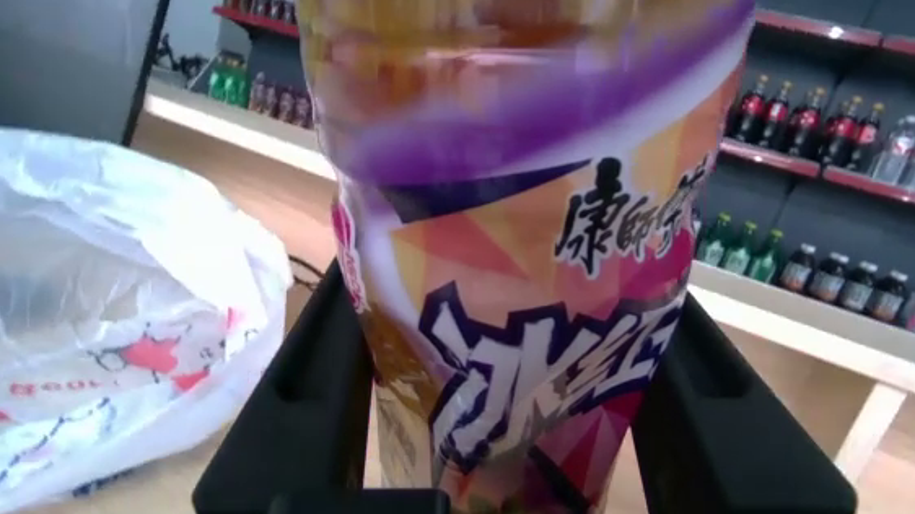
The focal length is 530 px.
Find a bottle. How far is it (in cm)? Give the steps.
Position in the image: (775, 116)
Opposite edges: (769, 147), (785, 82)
Size in pixels = sqrt((785 - 769)^2 + (147 - 82)^2) = 67 px
Physical size ≈ 20.3 cm
Depth = focal length * physical size / size in pixels = 530 * 20.3 / 67 = 160.6 cm
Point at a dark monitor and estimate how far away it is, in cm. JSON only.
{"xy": [44, 30], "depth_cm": 57.2}
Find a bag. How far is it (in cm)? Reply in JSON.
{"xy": [114, 278], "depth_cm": 47.9}
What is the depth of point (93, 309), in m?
0.469
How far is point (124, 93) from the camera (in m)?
0.564
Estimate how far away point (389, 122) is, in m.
0.063
